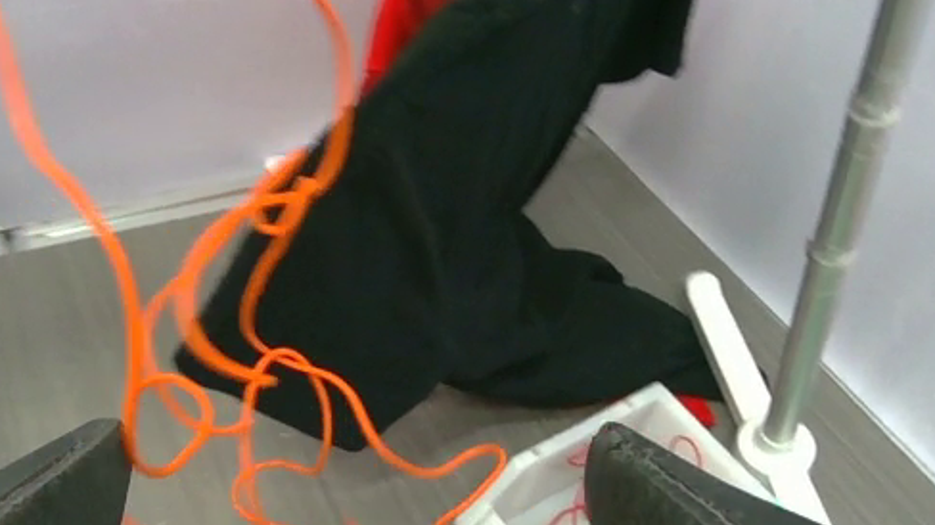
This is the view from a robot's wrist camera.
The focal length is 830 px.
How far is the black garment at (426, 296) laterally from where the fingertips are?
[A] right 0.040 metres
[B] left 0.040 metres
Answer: A
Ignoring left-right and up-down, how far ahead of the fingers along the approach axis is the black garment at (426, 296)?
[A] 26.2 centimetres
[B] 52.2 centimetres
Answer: A
